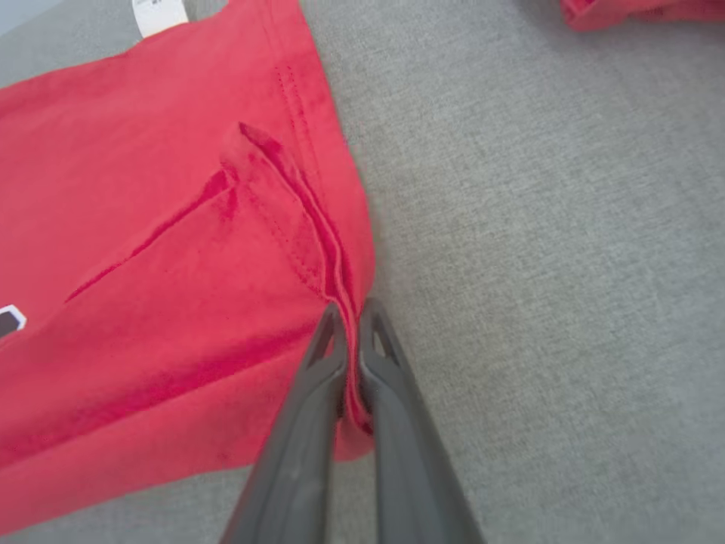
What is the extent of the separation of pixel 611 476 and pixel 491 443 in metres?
0.04

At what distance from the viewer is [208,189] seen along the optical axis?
6.19 inches

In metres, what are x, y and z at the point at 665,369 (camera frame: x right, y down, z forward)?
(0.095, 0.030, 0.110)

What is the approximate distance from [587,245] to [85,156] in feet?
0.74

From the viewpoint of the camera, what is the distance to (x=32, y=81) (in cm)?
20.3

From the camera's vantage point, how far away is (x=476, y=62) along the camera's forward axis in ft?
0.53

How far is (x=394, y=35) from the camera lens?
6.90 inches

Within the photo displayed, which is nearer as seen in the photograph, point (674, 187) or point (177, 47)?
point (674, 187)

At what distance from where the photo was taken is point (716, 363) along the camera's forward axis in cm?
10.8

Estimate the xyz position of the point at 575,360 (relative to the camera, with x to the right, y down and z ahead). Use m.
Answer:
(0.069, 0.028, 0.115)

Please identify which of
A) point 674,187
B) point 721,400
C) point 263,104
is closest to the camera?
point 721,400

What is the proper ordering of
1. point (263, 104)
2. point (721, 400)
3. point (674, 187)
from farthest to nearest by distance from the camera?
point (263, 104), point (674, 187), point (721, 400)

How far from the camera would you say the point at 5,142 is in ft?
0.65

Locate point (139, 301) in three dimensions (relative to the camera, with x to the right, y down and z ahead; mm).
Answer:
(-87, 11, 145)

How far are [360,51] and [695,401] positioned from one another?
0.19 m

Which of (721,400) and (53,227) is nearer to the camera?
(721,400)

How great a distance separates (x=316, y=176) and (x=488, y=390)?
0.10m

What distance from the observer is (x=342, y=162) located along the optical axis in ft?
0.49

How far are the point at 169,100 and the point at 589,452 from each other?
0.23 meters

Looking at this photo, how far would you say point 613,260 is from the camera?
123 mm

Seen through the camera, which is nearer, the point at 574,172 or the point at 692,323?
the point at 692,323

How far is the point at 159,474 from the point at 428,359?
0.334 feet

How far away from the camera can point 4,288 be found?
0.17m
